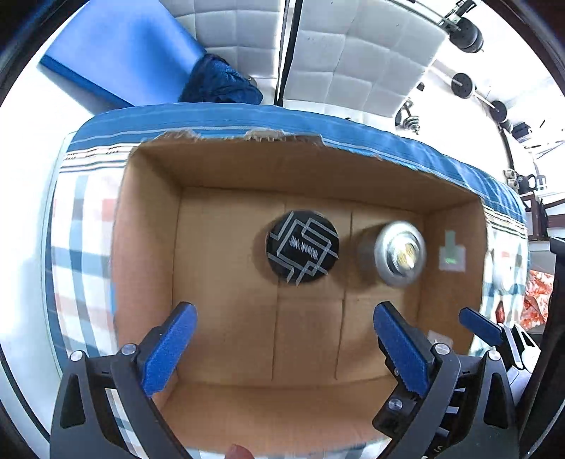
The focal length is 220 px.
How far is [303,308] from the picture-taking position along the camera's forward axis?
0.804 ft

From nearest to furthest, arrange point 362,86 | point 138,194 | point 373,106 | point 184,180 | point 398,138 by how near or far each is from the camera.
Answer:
point 138,194
point 184,180
point 398,138
point 362,86
point 373,106

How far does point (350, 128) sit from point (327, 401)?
0.35m

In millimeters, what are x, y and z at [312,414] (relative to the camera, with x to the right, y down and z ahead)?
(32, 189, 178)

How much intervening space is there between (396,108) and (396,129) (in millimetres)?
629

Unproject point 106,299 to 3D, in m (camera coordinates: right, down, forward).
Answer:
(-0.239, 0.081, 0.214)

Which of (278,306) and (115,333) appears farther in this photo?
(278,306)

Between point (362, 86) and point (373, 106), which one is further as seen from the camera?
point (373, 106)

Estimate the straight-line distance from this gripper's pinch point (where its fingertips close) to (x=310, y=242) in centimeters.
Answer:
9.6

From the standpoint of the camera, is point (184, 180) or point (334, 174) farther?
point (184, 180)

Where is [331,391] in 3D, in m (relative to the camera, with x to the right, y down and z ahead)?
(0.061, 0.192, 0.221)

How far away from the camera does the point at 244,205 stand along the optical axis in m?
0.24

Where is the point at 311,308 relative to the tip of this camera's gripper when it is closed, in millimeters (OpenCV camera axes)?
(34, 46, 116)

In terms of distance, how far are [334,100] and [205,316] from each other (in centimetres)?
68.5

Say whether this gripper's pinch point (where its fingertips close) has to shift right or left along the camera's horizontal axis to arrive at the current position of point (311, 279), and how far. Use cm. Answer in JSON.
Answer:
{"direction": "right", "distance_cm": 3.0}

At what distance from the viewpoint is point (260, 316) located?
23.7 cm

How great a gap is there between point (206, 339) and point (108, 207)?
0.705 feet

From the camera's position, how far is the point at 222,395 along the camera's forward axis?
0.20 meters

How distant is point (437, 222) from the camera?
9.24 inches

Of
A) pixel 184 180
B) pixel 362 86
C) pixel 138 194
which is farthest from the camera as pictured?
pixel 362 86

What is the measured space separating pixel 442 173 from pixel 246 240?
0.32m

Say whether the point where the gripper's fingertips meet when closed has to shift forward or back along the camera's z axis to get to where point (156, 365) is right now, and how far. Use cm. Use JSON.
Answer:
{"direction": "back", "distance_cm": 6.4}

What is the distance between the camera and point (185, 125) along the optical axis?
23.6 centimetres

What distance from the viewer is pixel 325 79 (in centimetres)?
49.6

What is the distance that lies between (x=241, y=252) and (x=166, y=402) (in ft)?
0.65

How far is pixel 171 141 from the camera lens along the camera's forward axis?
0.427 ft

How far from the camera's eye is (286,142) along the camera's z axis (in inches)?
5.29
